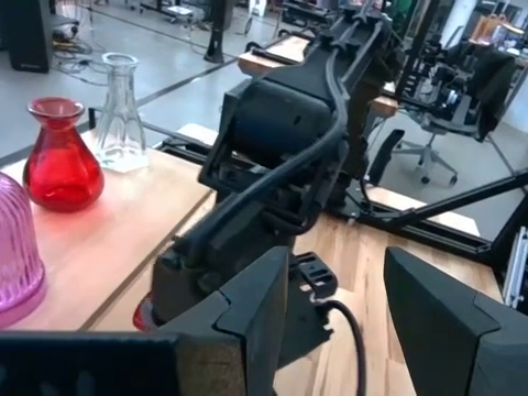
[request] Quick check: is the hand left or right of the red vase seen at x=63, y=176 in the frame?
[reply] right
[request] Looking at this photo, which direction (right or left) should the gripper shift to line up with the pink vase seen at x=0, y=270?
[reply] left
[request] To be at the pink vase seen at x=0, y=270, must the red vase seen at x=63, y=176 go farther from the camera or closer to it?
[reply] closer
